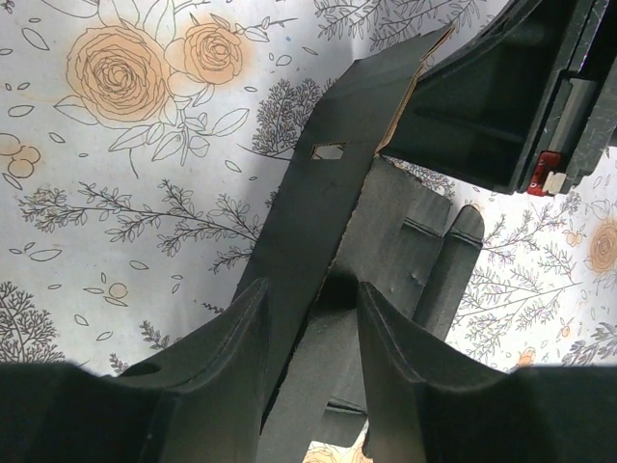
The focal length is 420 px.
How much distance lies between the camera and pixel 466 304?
0.899 feet

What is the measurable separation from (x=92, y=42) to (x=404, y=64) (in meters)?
0.125

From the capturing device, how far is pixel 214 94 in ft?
0.625

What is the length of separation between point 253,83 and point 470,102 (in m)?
0.099

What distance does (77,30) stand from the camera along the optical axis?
0.545ft

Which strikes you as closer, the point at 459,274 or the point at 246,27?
the point at 246,27

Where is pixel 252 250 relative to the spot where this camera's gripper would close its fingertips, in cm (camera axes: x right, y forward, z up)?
(-3.1, 5.9, 1.1)

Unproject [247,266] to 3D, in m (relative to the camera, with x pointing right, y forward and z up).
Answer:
(-0.030, 0.204, -0.017)

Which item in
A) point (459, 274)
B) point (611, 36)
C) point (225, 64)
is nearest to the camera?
point (611, 36)

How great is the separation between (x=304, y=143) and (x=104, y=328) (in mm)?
125

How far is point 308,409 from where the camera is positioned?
15.0 centimetres

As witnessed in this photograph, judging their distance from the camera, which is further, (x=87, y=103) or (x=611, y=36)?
(x=87, y=103)

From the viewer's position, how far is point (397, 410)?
7.2 cm

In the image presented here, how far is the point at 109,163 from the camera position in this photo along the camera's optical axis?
178 millimetres

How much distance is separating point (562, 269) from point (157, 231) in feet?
0.956

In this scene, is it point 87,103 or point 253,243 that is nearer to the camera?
point 87,103

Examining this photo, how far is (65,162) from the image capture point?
0.171m

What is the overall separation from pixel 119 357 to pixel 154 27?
0.146m

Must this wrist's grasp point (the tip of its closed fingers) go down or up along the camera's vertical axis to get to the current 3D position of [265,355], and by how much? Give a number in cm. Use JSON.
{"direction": "down", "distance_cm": 1.8}

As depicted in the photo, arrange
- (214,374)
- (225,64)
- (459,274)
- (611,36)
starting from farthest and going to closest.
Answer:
1. (459,274)
2. (225,64)
3. (611,36)
4. (214,374)

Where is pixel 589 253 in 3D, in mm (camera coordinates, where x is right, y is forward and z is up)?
(225, 321, -17)

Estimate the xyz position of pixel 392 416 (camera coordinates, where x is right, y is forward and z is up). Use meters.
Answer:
(0.016, 0.078, -0.035)

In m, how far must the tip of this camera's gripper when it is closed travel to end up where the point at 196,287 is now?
0.076

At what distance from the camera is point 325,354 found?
14.9cm

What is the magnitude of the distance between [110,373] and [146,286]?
43mm

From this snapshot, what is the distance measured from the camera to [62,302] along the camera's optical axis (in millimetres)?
178

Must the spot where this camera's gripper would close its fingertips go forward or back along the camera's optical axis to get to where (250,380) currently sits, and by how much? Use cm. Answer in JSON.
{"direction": "back", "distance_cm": 4.8}
